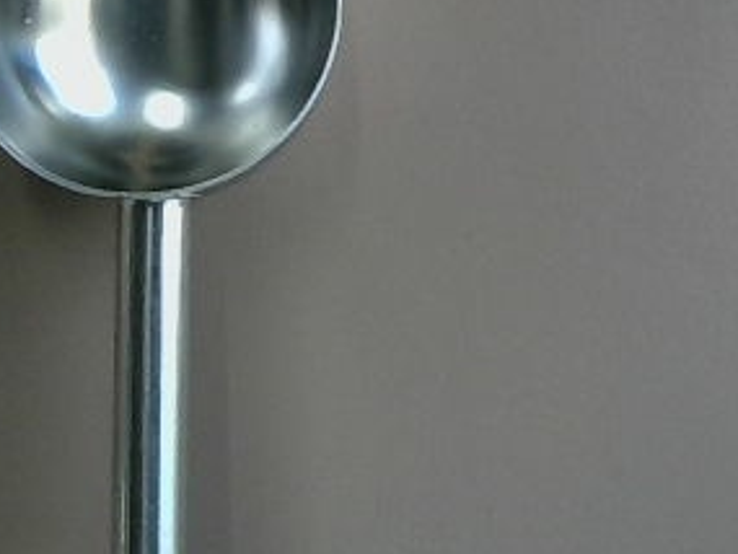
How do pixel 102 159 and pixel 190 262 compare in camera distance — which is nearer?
pixel 102 159

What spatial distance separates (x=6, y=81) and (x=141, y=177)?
0.140ft

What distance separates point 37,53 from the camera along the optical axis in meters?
0.307

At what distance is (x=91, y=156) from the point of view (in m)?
0.300

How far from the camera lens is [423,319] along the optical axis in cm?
34.1

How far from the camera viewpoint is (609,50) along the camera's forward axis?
0.326 m

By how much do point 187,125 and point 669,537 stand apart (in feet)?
0.580

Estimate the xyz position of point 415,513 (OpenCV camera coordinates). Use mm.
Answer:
(13, 67, 349)

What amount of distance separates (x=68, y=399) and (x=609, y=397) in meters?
0.154

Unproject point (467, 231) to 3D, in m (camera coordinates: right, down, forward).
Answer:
(0.028, -0.013, 0.337)

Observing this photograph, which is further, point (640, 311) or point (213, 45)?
point (640, 311)

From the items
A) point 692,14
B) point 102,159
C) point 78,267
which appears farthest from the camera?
point 78,267

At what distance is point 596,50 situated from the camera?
0.327 m

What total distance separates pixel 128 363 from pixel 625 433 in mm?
138

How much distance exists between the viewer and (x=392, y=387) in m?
0.345

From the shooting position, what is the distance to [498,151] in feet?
1.092

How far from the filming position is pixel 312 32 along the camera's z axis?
0.306 metres

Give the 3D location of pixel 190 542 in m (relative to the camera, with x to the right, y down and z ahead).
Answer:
(-0.051, 0.075, 0.356)

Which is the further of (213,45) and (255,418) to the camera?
(255,418)

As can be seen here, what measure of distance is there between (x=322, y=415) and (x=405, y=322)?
0.117ft

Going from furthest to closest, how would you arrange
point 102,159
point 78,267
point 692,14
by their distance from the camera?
point 78,267 → point 692,14 → point 102,159

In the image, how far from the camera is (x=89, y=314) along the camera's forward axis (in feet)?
1.141

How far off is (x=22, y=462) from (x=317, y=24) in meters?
0.154
